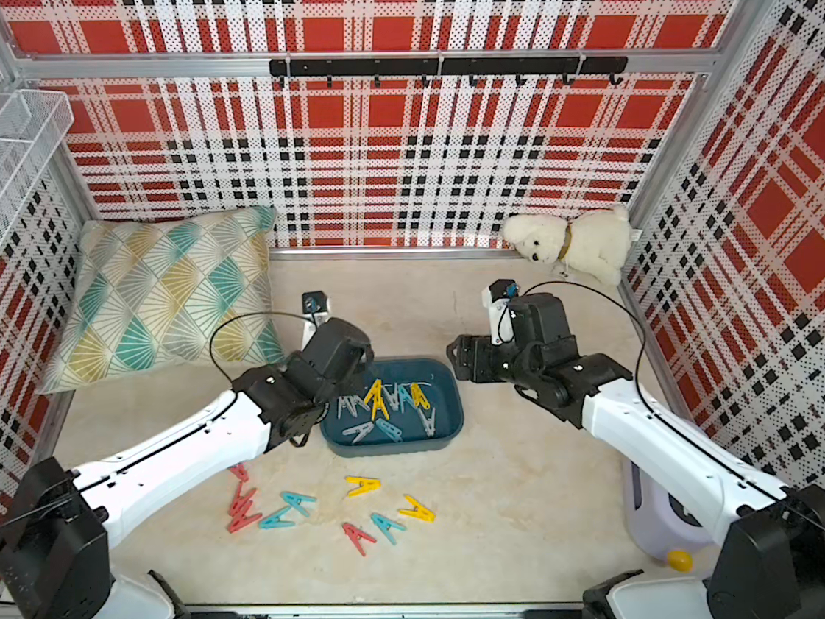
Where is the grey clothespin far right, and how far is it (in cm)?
(430, 423), 95.3 cm
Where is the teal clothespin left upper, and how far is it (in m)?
(297, 500), 0.876 m
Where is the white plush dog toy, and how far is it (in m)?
(598, 243), 1.158 m
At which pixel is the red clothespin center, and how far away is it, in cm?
(356, 536), 84.4 cm
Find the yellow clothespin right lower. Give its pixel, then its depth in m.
(416, 508), 0.868 m
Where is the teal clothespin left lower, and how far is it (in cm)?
(269, 522), 84.8 cm
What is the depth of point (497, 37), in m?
0.904
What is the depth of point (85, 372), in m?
0.918
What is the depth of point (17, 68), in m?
0.906
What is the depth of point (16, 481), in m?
0.946
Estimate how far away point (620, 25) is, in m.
0.886
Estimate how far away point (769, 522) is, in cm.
42.3
